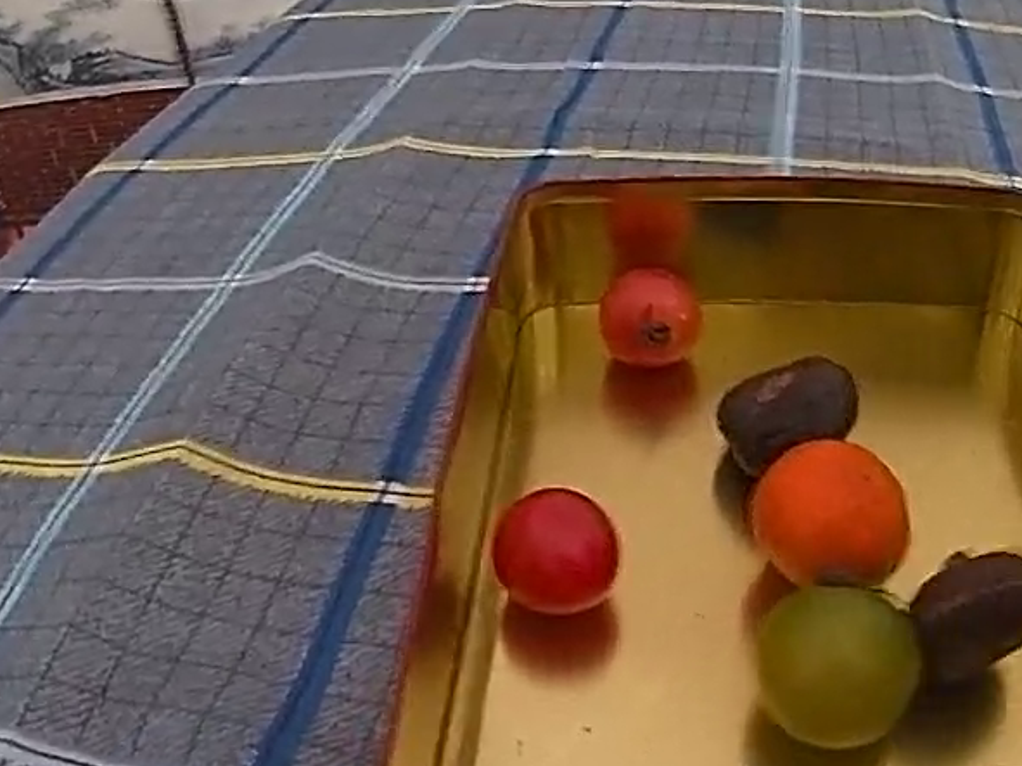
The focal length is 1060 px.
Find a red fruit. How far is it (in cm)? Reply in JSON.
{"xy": [555, 547], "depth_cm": 24.5}
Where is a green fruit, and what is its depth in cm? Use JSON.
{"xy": [834, 656], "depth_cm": 20.6}
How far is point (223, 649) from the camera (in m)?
0.269
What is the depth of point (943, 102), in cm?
43.7
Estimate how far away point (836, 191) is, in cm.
30.3
